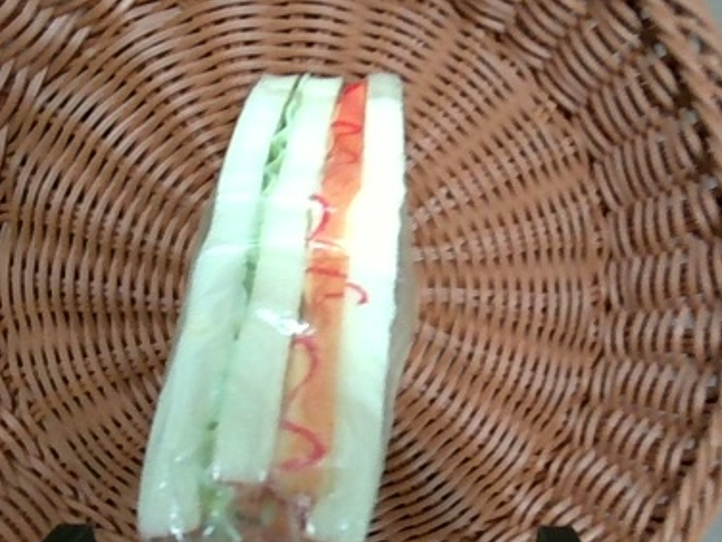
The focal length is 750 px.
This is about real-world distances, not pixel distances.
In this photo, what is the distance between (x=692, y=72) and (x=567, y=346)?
9.9 centimetres

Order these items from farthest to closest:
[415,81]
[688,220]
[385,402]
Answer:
[415,81], [688,220], [385,402]

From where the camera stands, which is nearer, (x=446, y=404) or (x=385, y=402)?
(x=385, y=402)

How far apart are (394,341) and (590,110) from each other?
12.2cm

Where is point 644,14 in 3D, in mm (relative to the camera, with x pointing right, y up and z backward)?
(83, 75, -218)

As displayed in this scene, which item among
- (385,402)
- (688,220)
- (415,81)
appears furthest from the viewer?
(415,81)

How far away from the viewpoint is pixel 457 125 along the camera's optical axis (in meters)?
0.26

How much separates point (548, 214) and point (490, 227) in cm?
2.1

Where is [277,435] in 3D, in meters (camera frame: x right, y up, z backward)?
(-0.018, -0.035, -0.156)

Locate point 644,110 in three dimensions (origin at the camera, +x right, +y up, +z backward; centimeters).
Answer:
(8.9, 5.0, -23.4)

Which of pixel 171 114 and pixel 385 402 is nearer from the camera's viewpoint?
pixel 385 402

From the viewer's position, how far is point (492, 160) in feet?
0.84

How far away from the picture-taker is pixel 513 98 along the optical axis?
25.7 centimetres

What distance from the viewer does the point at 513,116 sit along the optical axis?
0.26 m

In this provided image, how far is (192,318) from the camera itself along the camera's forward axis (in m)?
0.18

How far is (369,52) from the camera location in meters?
0.26

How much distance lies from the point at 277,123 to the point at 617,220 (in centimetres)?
12.3

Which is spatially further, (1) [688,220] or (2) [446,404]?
(2) [446,404]

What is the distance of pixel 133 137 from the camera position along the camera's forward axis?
0.843 feet

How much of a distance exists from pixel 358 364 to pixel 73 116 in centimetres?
14.7

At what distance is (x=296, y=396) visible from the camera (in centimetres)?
16.3

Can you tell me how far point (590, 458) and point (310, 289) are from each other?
13.3cm

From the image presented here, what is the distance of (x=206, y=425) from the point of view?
15.5cm
